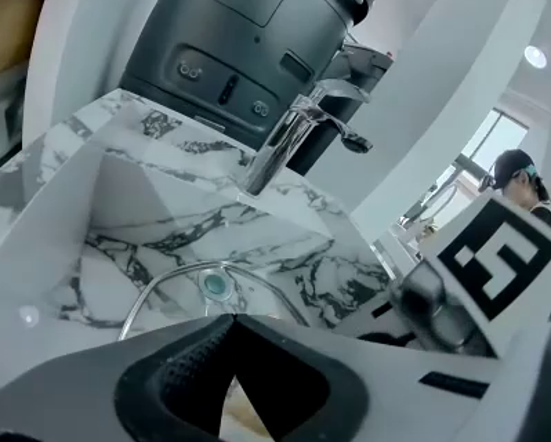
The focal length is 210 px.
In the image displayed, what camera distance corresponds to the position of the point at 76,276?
170mm

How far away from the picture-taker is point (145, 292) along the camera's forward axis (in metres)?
0.223

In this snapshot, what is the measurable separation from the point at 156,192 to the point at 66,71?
51.4cm

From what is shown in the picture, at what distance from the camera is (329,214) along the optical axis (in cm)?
43.6

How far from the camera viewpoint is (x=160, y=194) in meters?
0.220

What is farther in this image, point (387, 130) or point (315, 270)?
point (387, 130)

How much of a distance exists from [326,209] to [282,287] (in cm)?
18.6

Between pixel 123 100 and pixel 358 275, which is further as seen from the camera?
pixel 358 275

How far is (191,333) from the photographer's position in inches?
3.08

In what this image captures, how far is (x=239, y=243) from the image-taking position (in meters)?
0.324

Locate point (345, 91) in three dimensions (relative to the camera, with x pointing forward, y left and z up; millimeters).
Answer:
(211, -83, 141)

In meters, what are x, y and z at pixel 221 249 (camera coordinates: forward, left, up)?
(0.320, 0.084, -0.046)

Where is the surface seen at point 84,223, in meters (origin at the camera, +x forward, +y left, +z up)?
(0.176, 0.214, -0.004)

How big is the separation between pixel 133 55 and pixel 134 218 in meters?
0.532

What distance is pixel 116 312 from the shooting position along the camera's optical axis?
18.0cm

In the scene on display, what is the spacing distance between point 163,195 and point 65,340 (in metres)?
0.193

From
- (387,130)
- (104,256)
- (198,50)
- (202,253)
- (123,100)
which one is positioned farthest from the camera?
(387,130)

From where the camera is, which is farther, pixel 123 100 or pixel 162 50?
pixel 162 50

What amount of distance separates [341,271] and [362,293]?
0.185 feet

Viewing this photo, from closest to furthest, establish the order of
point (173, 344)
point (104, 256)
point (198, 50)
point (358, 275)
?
point (173, 344) → point (104, 256) → point (358, 275) → point (198, 50)

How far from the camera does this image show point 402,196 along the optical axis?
22.31 inches

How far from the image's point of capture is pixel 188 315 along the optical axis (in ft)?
0.794

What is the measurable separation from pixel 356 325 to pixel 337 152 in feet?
1.941
